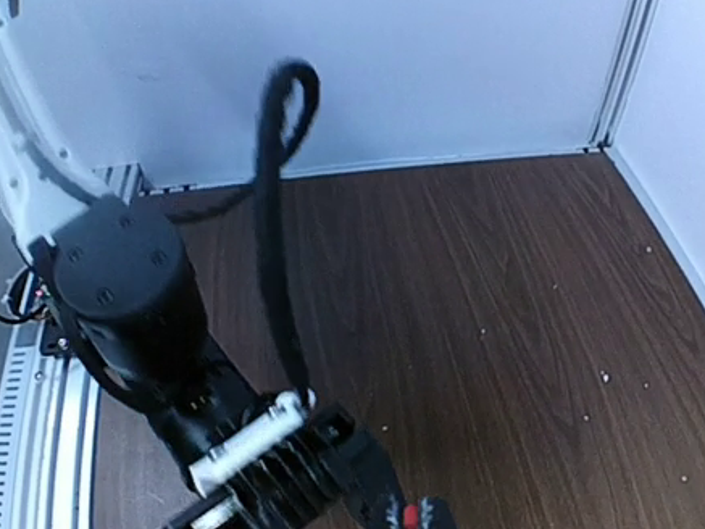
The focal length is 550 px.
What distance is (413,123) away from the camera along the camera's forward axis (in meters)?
0.767

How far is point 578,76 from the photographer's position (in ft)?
2.407

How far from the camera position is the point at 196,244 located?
65.8cm

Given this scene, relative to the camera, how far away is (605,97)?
76.4 cm

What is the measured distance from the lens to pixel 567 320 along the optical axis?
575 millimetres

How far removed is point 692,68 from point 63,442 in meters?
0.845

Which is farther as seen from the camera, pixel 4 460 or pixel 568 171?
pixel 568 171

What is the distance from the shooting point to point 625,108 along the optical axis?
29.21 inches

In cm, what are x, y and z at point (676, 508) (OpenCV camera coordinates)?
(30.5, 24.2, 42.6)

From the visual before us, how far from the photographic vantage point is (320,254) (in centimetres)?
64.5

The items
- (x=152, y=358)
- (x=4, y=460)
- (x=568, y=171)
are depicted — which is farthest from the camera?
(x=568, y=171)

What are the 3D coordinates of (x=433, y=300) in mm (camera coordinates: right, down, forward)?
(89, 40, 599)

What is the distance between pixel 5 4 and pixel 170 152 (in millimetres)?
491

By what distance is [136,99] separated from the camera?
673mm

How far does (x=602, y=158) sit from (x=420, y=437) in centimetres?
52.3

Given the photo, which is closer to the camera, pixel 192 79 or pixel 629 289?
pixel 629 289

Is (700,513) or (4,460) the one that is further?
(4,460)

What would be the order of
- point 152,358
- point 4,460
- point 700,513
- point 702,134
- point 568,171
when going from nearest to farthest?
1. point 152,358
2. point 700,513
3. point 4,460
4. point 702,134
5. point 568,171

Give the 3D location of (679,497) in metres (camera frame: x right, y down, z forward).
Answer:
(0.311, 0.233, 0.432)

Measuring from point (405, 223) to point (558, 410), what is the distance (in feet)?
0.966

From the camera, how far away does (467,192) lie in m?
0.712

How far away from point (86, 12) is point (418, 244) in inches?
19.79

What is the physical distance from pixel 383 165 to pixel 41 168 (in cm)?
53.8
